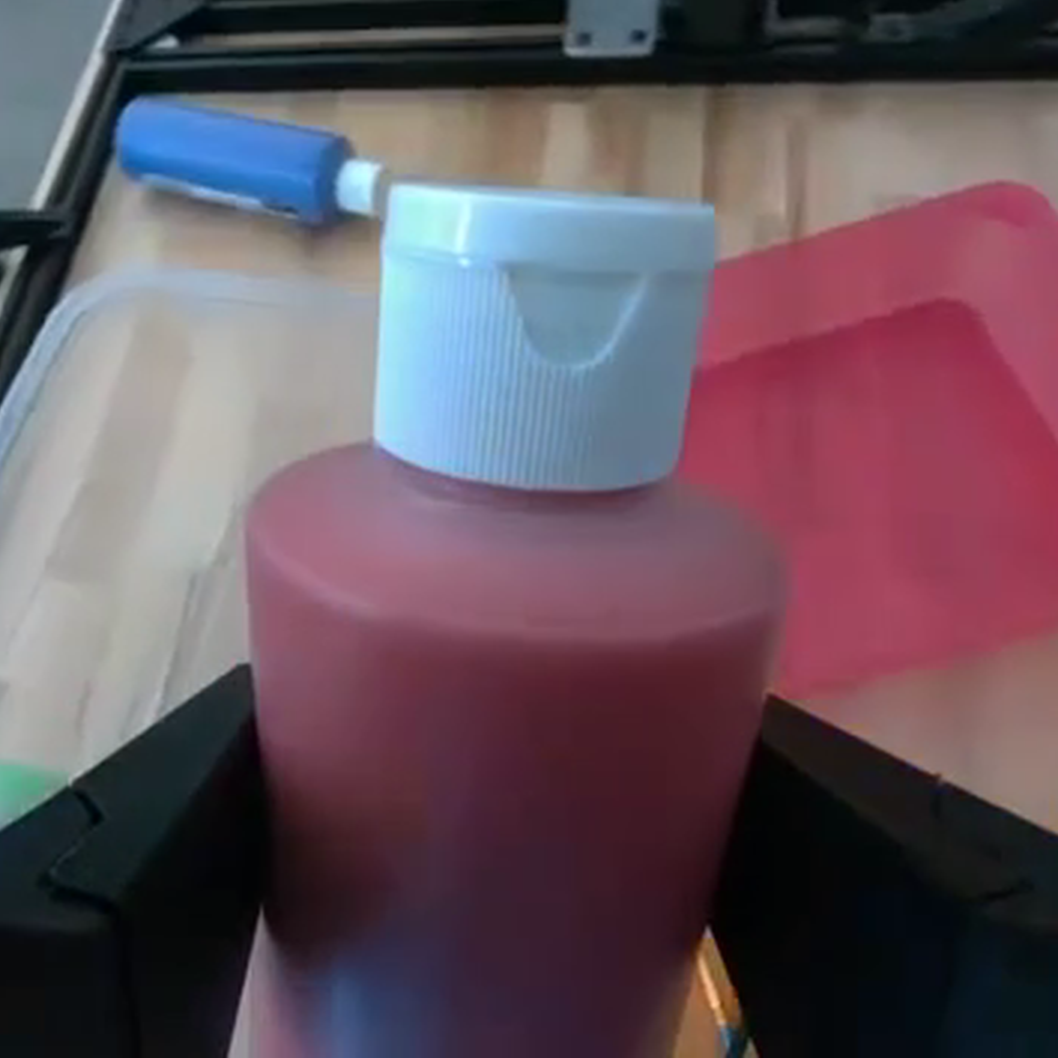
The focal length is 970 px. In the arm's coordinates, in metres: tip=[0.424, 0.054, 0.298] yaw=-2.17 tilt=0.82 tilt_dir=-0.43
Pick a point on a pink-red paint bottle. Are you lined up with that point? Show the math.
Pink-red paint bottle: at (515, 599)
Going straight down, the gripper lands at: (476, 697)
Offset right in the image ≈ 0.006 m
Offset up in the image ≈ -0.004 m
Image right, in the arm's axes = (cos(yaw), sin(yaw)) = (cos(-2.17), sin(-2.17)) = (-0.564, -0.826)
Image up, in the arm's axes = (-sin(yaw), cos(yaw)) = (0.826, -0.564)
Move = offset right × image right + offset up × image up = 0.006 × (-0.564, -0.826) + (-0.004) × (0.826, -0.564) = (-0.007, -0.003) m
Goal = tip + move = (0.424, 0.054) + (-0.007, -0.003) = (0.417, 0.051) m
Distance to move = √((-0.007)² + (-0.003)²) = 0.008 m
Lined up (within 0.02 m)? 0.008 < 0.02, so yes
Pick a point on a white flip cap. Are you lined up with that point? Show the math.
White flip cap: at (542, 282)
Going straight down, the gripper lands at: (476, 697)
Offset right in the image ≈ 0.010 m
Offset up in the image ≈ 0.018 m
Image right, in the arm's axes = (cos(yaw), sin(yaw)) = (cos(-2.17), sin(-2.17)) = (-0.564, -0.826)
Image up, in the arm's axes = (-sin(yaw), cos(yaw)) = (0.826, -0.564)
Move = offset right × image right + offset up × image up = 0.010 × (-0.564, -0.826) + 0.018 × (0.826, -0.564) = (0.009, -0.018) m
Goal = tip + move = (0.424, 0.054) + (0.009, -0.018) = (0.433, 0.036) m
Distance to move = √(0.009² + (-0.018)²) = 0.02012 m
Lined up (within 0.02 m)? 0.02012 ≥ 0.02, so no
